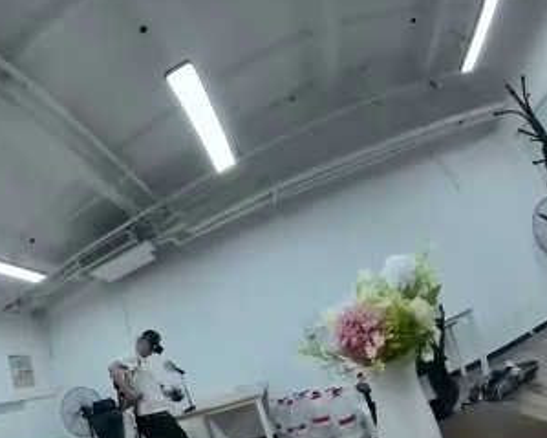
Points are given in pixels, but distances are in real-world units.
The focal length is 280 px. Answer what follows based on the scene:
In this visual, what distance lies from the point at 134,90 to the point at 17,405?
426.8 cm

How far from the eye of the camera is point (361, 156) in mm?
3608

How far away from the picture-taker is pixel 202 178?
2.948 m

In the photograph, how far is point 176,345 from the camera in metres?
3.145

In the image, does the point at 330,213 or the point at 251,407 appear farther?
the point at 330,213

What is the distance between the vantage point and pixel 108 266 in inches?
122.06

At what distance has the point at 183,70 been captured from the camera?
178.6 cm

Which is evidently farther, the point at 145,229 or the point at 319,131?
the point at 319,131

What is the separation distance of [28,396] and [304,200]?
15.811 ft

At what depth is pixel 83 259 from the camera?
9.632ft

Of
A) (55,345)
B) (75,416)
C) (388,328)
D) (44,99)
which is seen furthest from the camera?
(55,345)

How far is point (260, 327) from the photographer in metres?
3.187

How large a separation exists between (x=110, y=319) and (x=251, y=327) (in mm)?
2084

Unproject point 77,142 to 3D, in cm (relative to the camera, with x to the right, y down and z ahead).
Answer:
(-179.2, -90.5, 238.6)

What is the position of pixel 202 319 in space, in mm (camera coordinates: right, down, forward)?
(-842, 1235, 3279)

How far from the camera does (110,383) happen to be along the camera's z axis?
2906 millimetres

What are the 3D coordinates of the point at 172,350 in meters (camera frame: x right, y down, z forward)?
(-1.211, 1.653, 3.120)

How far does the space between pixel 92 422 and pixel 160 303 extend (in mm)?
1842

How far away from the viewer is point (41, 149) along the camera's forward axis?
6.461ft

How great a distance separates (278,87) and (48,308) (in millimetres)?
4763

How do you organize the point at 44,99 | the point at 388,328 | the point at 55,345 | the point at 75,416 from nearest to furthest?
1. the point at 388,328
2. the point at 44,99
3. the point at 75,416
4. the point at 55,345

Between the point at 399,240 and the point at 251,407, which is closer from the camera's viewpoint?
the point at 251,407

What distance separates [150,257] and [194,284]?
712mm
